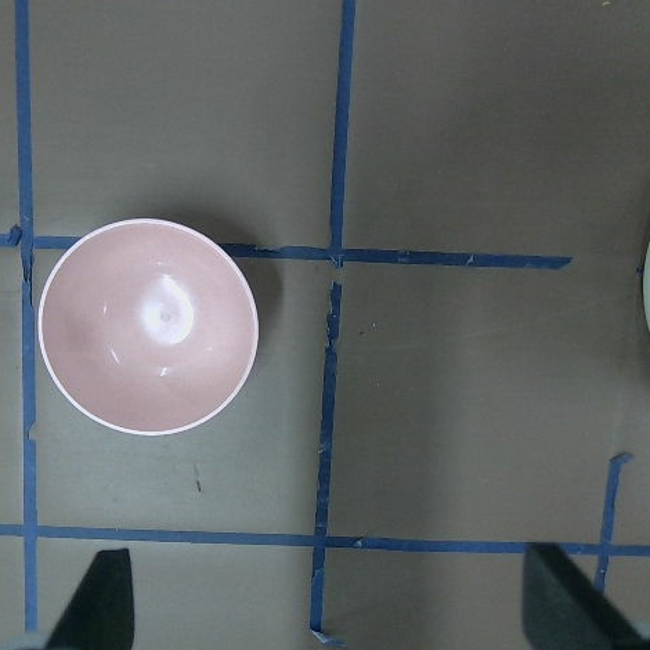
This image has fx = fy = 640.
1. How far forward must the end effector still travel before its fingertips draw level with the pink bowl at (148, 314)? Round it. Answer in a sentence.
For the fingertips to be even with the pink bowl at (148, 314), the arm must advance 13 in.
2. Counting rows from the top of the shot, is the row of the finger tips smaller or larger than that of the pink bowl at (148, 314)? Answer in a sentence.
The row number is larger for the finger tips.
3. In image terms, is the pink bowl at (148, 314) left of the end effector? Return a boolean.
true
